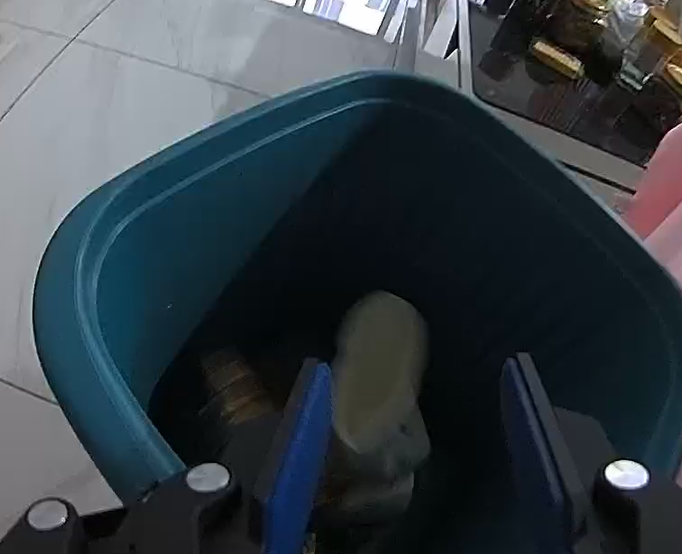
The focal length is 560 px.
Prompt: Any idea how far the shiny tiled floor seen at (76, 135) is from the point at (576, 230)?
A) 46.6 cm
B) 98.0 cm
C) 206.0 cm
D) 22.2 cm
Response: B) 98.0 cm

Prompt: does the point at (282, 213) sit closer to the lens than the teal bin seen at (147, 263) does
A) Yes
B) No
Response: B) No

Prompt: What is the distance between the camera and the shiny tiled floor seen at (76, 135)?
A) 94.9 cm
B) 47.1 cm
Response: A) 94.9 cm

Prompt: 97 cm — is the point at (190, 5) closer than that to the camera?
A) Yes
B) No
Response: B) No

